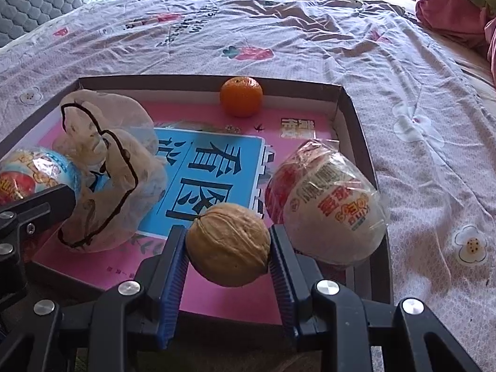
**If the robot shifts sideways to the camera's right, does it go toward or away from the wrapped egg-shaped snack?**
Toward

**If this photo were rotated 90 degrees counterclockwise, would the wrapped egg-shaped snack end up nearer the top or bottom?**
Top

